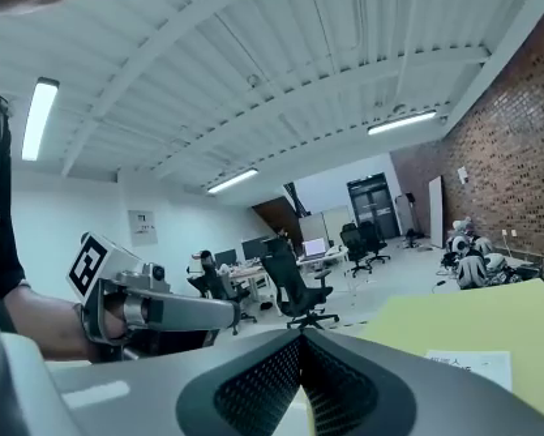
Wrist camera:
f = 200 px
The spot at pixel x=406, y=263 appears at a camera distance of 352 cm.
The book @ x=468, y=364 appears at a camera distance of 21 cm.
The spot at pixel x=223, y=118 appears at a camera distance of 267 cm.
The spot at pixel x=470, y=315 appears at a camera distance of 35 cm.
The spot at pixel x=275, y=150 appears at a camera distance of 404 cm.
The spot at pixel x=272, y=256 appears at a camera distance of 199 cm.
